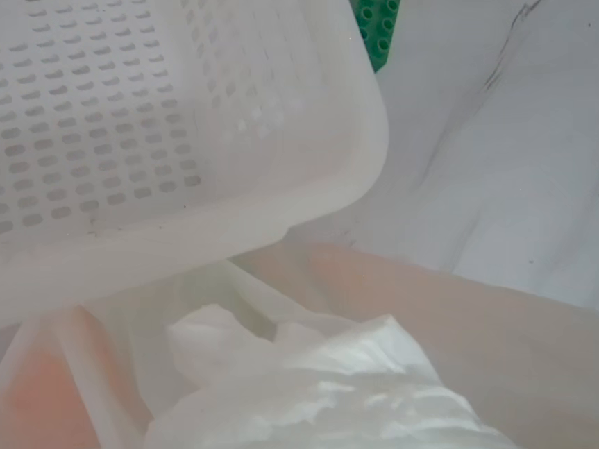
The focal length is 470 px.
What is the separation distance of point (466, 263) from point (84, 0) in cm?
30.0

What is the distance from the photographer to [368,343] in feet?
0.366

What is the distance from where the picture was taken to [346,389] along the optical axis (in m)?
0.105

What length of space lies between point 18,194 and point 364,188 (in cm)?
17.5

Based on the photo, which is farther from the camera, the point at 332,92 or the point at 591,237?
the point at 591,237

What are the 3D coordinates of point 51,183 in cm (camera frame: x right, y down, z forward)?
(-13.6, -2.2, 23.3)

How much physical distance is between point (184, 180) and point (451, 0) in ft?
0.888

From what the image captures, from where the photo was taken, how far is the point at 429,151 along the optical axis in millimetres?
374

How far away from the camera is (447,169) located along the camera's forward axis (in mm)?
378

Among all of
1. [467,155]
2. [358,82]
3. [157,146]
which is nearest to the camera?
[358,82]

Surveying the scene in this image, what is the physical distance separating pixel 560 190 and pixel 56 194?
1.222 feet

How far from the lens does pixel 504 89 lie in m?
0.424

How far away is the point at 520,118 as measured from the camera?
42.4 centimetres

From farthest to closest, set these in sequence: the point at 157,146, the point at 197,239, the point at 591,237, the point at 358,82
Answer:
the point at 591,237, the point at 157,146, the point at 358,82, the point at 197,239

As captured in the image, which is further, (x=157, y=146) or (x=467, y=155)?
(x=467, y=155)

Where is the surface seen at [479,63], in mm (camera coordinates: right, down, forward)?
(130, -115, 419)

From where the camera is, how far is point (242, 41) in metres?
0.249

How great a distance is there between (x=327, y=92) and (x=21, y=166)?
0.529 feet

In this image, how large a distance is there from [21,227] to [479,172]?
321 millimetres

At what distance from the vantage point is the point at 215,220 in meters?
0.171

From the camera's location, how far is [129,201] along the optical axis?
25.4cm

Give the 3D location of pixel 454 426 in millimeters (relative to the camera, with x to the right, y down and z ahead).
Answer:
(31, 40, 110)

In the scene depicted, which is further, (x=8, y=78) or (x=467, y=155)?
(x=467, y=155)
